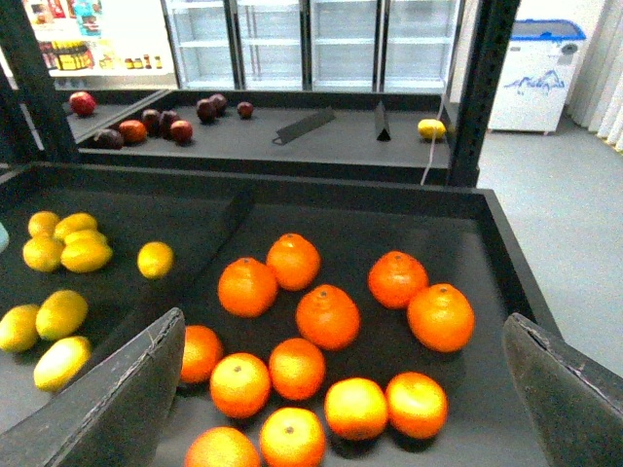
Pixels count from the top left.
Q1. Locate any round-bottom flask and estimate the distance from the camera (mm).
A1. no round-bottom flask in view

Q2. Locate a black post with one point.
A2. (473, 89)

